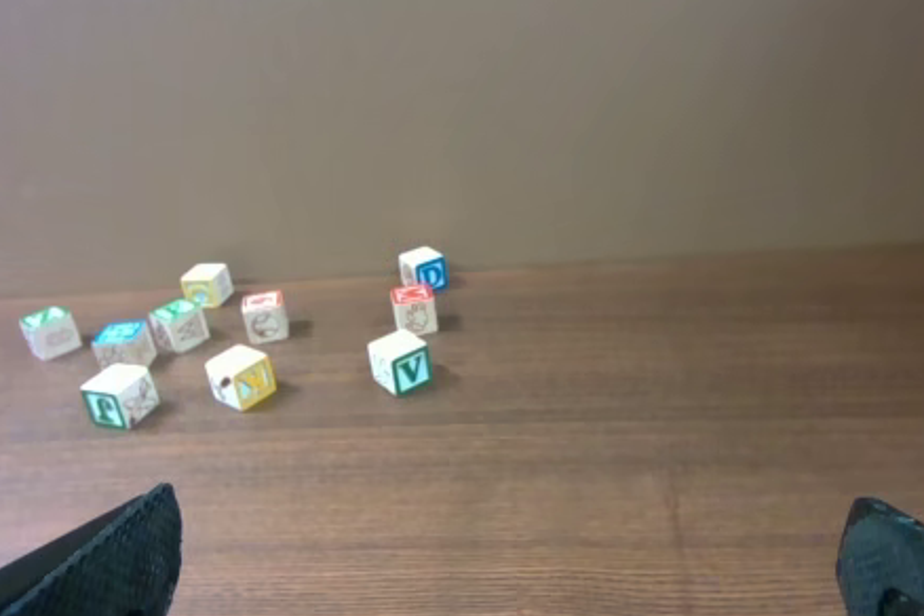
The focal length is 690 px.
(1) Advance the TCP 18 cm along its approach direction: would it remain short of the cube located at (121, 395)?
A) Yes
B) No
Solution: A)
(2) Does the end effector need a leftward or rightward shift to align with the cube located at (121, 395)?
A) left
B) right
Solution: A)
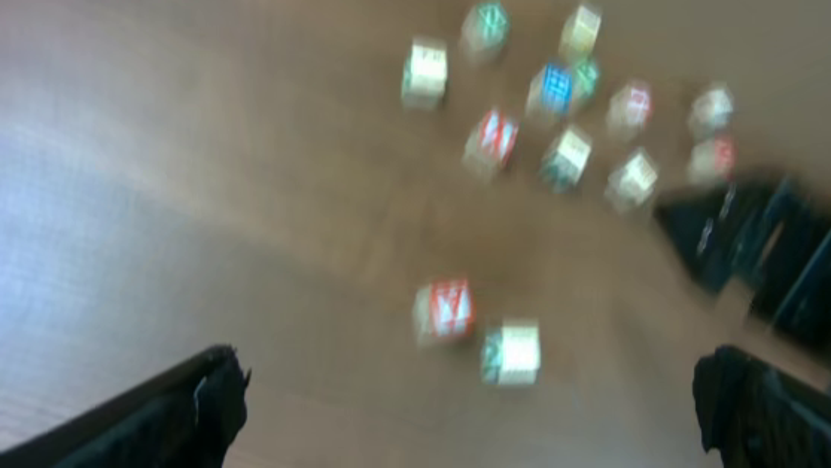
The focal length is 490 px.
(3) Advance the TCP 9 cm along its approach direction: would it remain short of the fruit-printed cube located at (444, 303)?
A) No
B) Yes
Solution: B)
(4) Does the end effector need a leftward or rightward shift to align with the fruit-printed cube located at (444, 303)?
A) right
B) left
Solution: B)
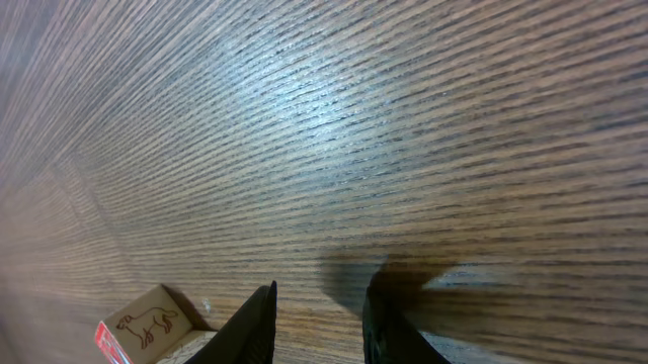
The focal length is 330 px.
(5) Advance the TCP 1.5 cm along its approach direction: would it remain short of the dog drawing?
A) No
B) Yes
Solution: B)
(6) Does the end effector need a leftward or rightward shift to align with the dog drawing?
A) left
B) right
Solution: A)
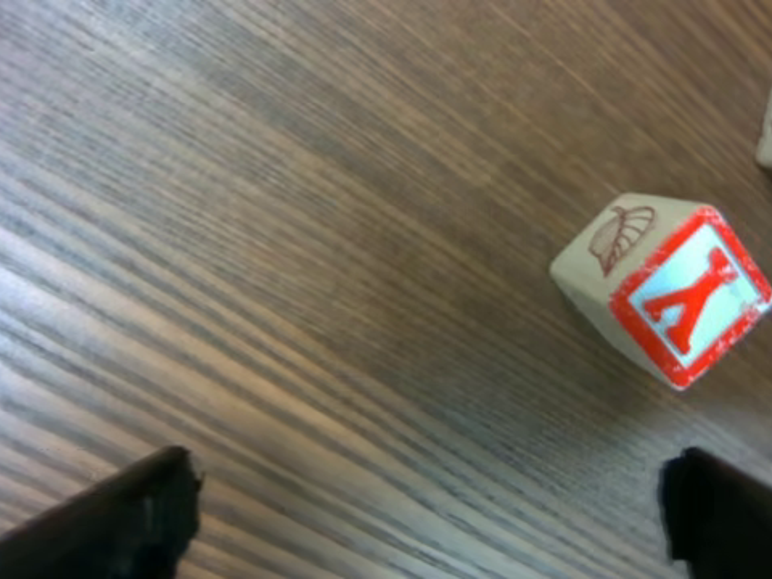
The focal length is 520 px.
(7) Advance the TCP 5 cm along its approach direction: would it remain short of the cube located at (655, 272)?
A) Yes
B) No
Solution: B)
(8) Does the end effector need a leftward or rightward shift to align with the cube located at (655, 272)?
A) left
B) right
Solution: B)
